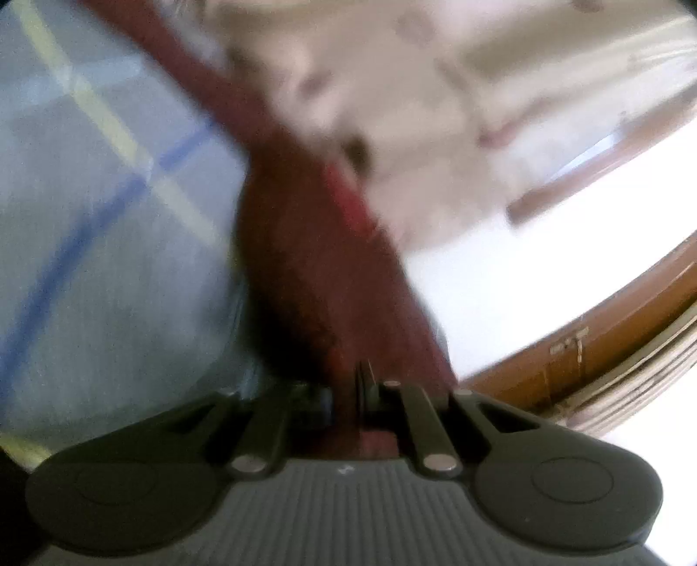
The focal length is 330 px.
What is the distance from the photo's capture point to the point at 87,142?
142mm

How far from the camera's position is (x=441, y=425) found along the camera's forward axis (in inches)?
2.87

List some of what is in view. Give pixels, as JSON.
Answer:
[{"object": "dark red garment", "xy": [314, 279]}]

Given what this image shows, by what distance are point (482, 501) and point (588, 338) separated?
1.255 metres

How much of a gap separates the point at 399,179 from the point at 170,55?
1.652ft

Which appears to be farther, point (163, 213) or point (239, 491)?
point (163, 213)

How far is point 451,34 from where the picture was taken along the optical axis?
0.451m

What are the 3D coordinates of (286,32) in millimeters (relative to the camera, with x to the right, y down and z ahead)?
(-97, -410, 392)

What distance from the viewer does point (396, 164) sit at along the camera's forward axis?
0.574 meters

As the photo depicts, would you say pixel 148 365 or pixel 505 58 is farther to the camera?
pixel 505 58

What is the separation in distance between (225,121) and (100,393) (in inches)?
11.43

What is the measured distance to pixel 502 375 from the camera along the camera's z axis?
3.478 feet

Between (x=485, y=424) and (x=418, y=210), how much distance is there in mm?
678

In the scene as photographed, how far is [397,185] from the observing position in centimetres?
66.8

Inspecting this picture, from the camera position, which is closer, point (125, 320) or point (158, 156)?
point (125, 320)

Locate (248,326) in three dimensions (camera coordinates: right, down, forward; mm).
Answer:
(-69, 27, 221)

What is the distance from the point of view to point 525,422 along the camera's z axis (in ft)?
0.231

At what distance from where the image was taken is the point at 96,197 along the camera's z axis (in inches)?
5.54
